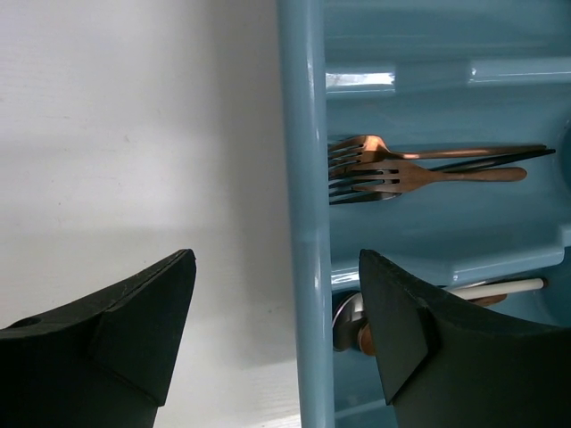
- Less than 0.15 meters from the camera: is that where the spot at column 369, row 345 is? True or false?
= False
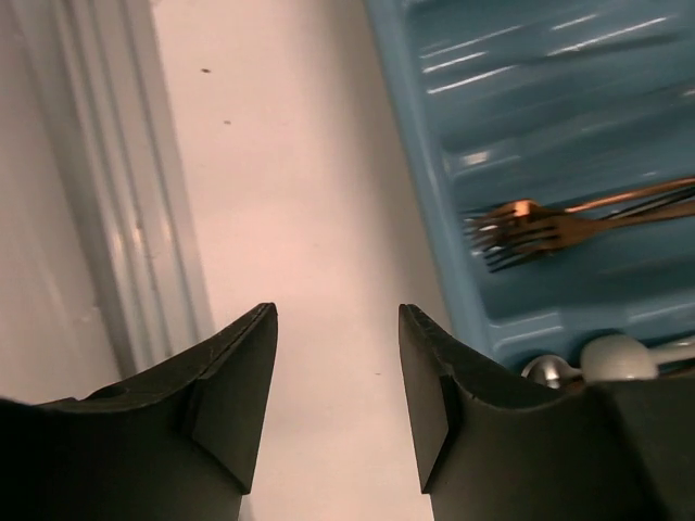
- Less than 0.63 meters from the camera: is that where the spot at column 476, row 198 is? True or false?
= True
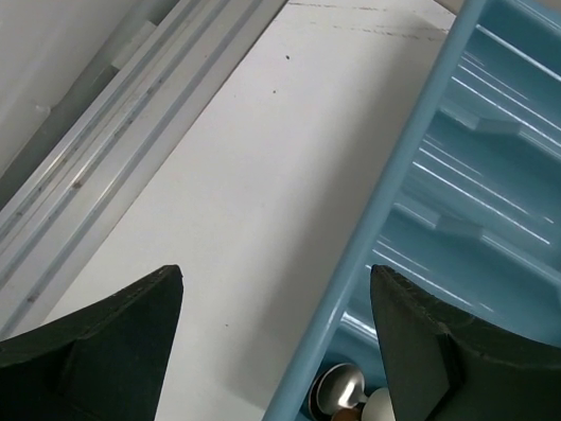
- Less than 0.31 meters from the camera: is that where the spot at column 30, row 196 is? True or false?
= False
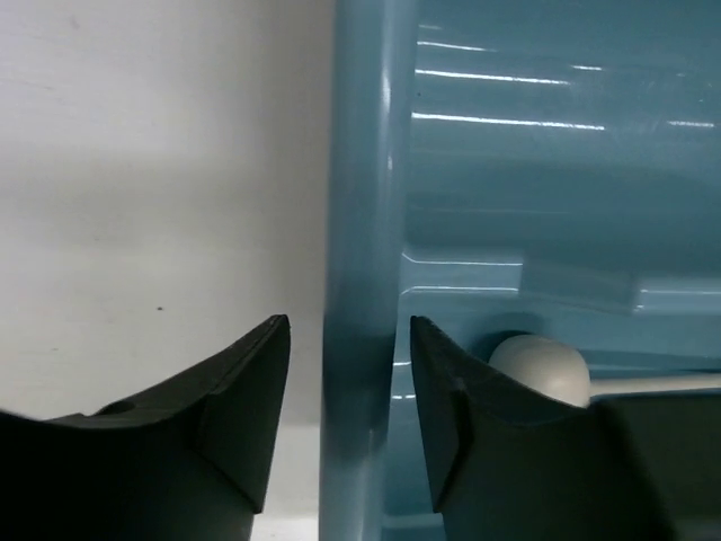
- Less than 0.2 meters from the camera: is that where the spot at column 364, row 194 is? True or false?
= True
